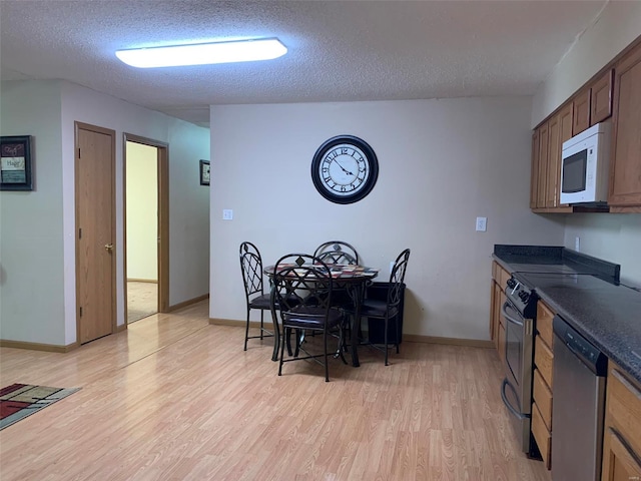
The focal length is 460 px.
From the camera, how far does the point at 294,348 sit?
13.5 feet

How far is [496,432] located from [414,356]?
1355mm

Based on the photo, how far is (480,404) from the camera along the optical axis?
2.98 meters

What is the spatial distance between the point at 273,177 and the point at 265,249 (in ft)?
2.40

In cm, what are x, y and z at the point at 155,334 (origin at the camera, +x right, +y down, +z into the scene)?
(-162, 92, 449)

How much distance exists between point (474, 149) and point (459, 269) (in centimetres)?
111

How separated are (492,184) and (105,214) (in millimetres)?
3620

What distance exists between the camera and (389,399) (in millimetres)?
3043

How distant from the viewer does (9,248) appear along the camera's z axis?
13.1 feet

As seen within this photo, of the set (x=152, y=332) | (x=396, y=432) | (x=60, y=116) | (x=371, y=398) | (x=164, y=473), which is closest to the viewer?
(x=164, y=473)

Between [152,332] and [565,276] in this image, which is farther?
[152,332]

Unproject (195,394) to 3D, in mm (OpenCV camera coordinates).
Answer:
(-837, 1032, 3070)

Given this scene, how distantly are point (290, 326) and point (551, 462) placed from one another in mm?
1892

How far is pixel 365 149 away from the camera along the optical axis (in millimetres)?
4367

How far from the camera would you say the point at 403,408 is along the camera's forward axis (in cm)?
291

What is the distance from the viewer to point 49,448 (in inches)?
93.0

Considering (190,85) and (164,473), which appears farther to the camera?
(190,85)

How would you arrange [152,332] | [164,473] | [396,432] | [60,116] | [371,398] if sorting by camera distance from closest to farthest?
1. [164,473]
2. [396,432]
3. [371,398]
4. [60,116]
5. [152,332]

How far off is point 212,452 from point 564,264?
286 centimetres

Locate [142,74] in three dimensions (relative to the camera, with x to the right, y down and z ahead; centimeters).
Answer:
(-139, -130, 357)

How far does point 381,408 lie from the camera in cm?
291

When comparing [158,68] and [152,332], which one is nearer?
[158,68]

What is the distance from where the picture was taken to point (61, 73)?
3605 mm
